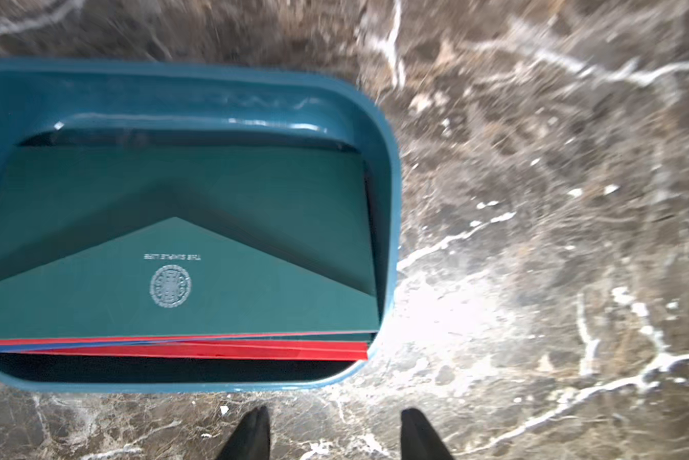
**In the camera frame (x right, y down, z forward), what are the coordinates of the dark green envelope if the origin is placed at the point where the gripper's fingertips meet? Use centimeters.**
(-8.6, -4.4, 8.6)

